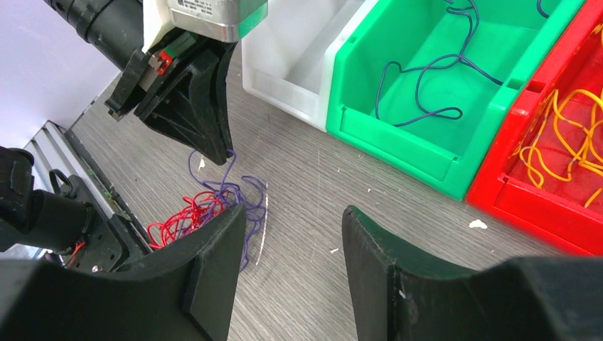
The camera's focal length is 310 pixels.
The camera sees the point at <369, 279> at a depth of 9.2 cm.
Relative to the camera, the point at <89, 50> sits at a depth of 57.1 cm.
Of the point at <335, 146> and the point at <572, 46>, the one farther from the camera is the point at <335, 146>.
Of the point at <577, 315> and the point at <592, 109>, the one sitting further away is the point at <592, 109>.
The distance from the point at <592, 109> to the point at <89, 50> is 71.8 cm.
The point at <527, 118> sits 15.8 cm from the camera.
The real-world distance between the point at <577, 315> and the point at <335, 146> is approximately 26.4 cm.
